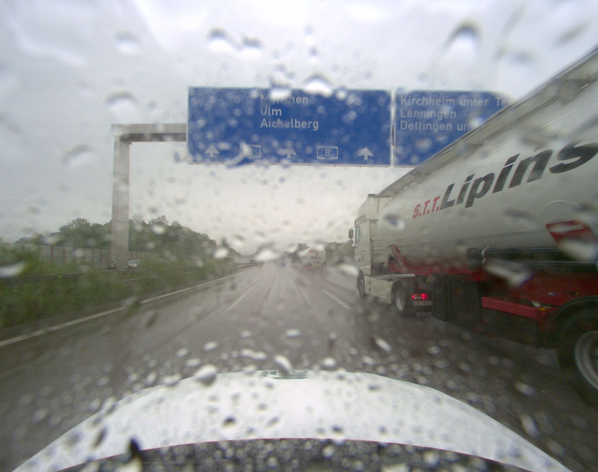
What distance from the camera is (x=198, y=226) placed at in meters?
34.9

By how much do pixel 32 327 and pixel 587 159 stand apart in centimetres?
1056

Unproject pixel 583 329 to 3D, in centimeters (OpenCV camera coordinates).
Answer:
(292, 96, 322)

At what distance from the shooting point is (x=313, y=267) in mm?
35990

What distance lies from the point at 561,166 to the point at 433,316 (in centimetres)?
384

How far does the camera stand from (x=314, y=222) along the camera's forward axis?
15185 mm

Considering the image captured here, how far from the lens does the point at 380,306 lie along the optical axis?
9.19 m

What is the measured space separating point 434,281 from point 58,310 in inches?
392

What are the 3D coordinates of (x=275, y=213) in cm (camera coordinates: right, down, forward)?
(-127, -111, 1513)

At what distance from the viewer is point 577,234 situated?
3390 millimetres

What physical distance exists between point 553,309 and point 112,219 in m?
16.0

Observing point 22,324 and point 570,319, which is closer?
point 570,319

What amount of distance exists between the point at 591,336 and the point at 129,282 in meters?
13.6

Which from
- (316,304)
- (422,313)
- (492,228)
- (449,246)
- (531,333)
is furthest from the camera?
(316,304)

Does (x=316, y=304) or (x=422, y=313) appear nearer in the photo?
(x=422, y=313)

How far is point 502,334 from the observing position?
4.36m

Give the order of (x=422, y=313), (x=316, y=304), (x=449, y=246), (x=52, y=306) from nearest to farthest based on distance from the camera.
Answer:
(x=449, y=246), (x=422, y=313), (x=52, y=306), (x=316, y=304)

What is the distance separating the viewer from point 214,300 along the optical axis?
3468 cm

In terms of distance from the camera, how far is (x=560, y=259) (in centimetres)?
361

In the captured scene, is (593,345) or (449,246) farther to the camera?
(449,246)

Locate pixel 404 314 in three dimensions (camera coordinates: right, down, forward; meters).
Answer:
(2.48, 1.87, 7.20)

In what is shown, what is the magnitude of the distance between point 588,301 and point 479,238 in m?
1.62

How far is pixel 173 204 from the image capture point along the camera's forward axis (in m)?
14.5
